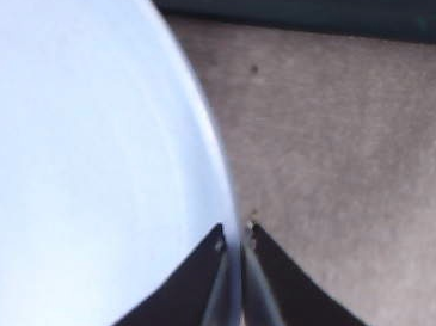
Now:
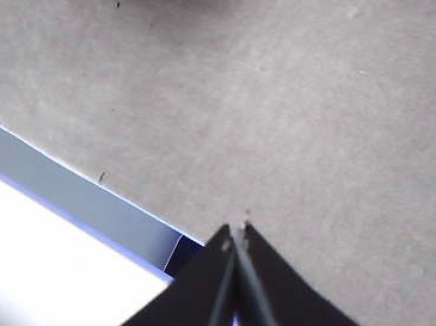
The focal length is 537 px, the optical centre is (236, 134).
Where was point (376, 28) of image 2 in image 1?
hidden
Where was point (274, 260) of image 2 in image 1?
on the gripper
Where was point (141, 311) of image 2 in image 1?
on the gripper
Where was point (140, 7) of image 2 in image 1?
out of view
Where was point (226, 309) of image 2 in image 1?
on the gripper
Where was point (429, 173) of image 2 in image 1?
out of view
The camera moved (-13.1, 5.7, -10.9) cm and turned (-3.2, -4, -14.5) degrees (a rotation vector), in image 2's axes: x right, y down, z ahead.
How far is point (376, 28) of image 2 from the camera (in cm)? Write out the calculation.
In image 1: hidden, so can't triangulate
Estimated depth: about 40.5 cm
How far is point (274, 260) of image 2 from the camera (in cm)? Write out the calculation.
In image 1: it moves with the camera, so can't triangulate
Estimated depth: about 10.8 cm
